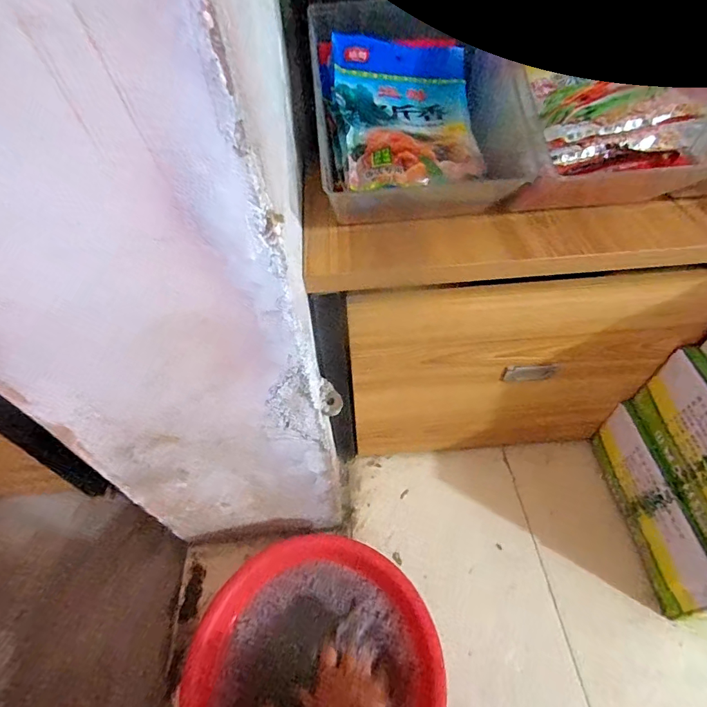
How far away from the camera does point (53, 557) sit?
2.697 ft

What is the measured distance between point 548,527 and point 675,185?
58.3 cm

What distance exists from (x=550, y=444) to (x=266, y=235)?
699mm

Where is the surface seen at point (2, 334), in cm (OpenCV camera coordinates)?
(-27.5, -1.5, 32.4)

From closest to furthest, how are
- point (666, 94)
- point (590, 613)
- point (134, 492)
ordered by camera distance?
point (666, 94) < point (134, 492) < point (590, 613)

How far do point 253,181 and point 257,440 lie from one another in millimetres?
304

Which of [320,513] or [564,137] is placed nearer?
[564,137]

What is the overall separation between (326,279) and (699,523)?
0.576 meters

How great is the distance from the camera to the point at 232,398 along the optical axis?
393mm

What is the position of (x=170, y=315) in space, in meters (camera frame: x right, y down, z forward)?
(-0.146, -0.030, 0.330)

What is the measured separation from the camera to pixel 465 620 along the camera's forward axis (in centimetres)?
61.7

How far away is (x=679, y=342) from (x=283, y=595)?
64.7 cm

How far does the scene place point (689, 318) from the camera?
538 mm

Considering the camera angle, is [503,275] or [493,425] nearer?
[503,275]

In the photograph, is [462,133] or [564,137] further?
[462,133]

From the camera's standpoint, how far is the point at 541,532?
75.7 centimetres

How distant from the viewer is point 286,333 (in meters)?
0.334

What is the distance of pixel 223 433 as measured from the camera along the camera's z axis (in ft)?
1.457

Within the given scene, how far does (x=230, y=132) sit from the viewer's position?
0.697 feet

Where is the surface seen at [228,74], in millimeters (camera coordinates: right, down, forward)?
(-60, -133, 196)

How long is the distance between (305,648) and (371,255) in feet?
1.652

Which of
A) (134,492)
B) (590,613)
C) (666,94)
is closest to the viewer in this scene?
(666,94)

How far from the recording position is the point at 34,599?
2.553ft
